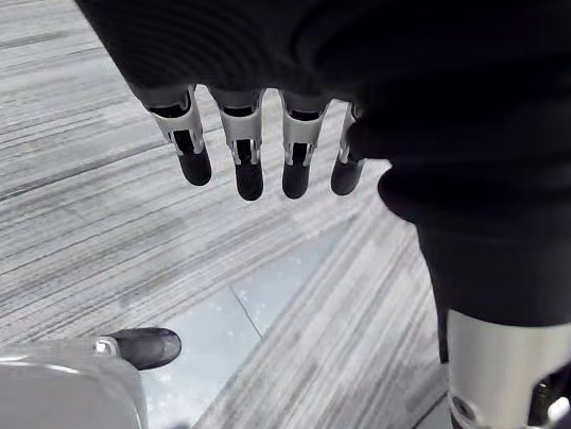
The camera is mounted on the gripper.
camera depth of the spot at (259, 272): 25.5 inches
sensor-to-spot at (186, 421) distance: 20.4 inches
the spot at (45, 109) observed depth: 24.4 inches
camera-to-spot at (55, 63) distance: 26.0 inches
